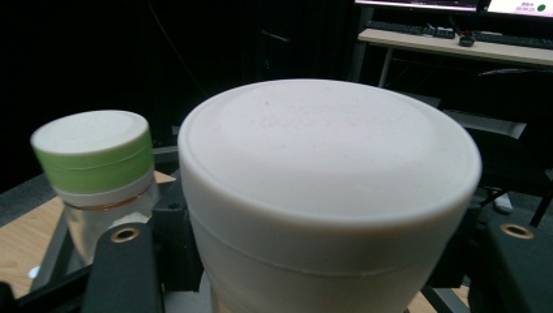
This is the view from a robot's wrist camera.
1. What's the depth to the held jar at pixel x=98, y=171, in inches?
5.3 in or so.
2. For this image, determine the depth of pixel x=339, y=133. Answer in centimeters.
Close to 6.5 cm.
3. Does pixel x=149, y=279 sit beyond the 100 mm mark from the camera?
nope
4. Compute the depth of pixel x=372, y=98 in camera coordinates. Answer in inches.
Somewhere near 3.1 in.
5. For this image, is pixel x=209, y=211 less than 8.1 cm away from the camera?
yep
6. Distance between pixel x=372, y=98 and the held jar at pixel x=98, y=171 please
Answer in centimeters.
About 12.8 cm, straight-line.
